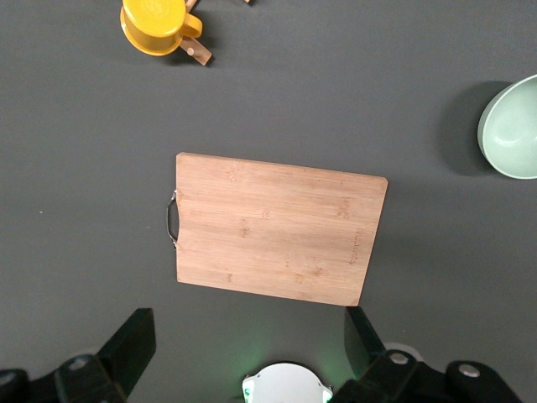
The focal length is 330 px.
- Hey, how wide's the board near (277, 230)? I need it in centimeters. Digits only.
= 32.5
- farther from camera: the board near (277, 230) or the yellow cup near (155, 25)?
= board
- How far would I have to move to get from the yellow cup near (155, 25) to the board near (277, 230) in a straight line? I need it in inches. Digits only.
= 13.1
